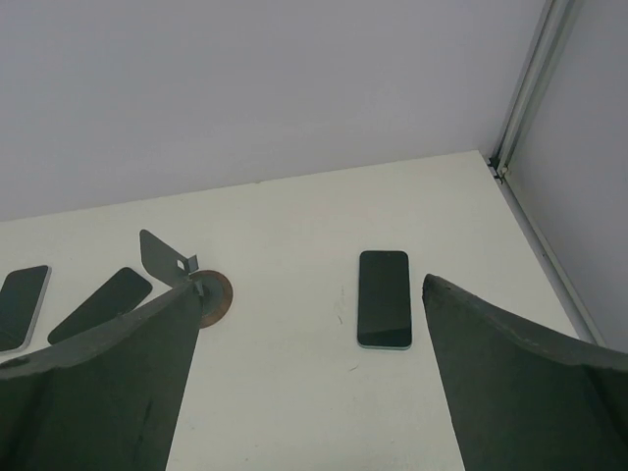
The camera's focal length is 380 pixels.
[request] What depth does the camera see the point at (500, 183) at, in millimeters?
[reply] 664mm
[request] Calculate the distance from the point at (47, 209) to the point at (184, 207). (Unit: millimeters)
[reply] 261mm
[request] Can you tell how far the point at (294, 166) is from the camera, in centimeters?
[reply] 67.3cm
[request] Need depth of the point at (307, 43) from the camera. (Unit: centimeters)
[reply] 50.6cm
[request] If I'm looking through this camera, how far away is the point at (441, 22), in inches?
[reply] 19.7in
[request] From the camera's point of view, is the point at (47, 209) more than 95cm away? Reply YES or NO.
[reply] NO
